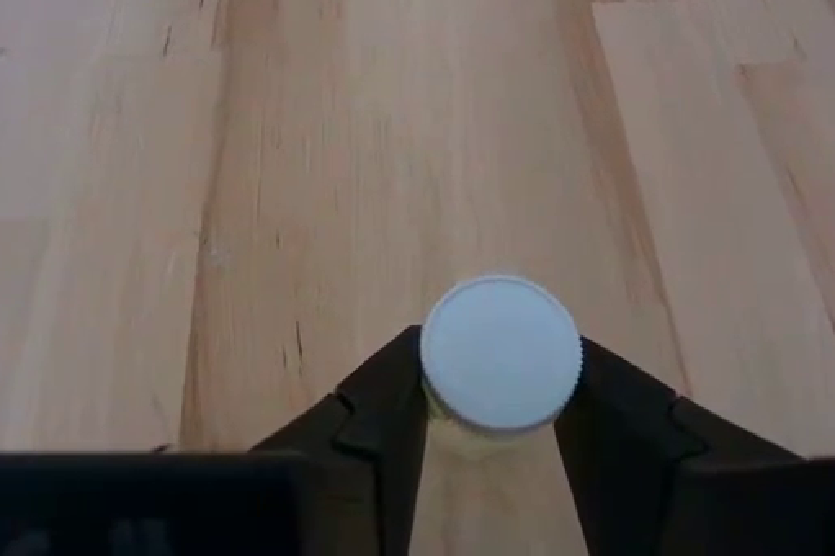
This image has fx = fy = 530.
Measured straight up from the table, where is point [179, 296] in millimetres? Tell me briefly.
Relative to the table, the height of point [179, 296] is 0 millimetres.
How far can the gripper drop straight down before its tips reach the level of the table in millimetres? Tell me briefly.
The fingertips are 38 millimetres off the table.
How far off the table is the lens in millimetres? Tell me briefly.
The lens's height over the table is 146 millimetres.
